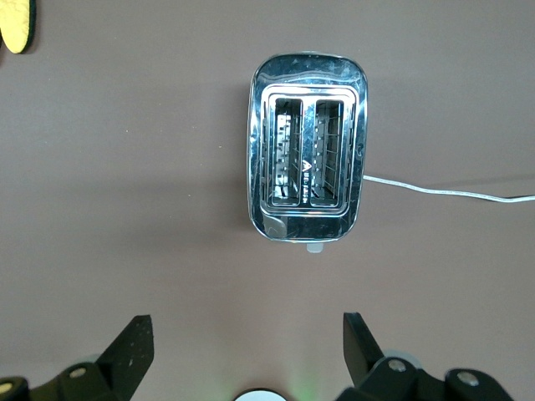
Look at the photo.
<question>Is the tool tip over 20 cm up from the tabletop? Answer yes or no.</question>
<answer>Yes</answer>
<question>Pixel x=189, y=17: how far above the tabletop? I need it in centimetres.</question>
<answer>~0.0 cm</answer>
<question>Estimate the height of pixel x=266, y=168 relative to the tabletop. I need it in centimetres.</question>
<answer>~17.8 cm</answer>
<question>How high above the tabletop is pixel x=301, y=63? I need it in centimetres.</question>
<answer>~18.2 cm</answer>
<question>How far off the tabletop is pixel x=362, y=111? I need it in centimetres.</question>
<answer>~17.9 cm</answer>
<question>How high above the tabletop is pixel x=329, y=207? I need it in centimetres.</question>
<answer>~17.8 cm</answer>
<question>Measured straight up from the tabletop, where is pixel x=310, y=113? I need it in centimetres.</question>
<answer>~18.2 cm</answer>
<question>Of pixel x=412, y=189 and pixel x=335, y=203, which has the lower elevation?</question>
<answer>Pixel x=412, y=189</answer>
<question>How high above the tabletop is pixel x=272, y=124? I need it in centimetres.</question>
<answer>~18.1 cm</answer>
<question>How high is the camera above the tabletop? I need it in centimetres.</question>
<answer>~60.7 cm</answer>
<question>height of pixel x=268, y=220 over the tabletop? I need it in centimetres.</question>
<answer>~18.1 cm</answer>
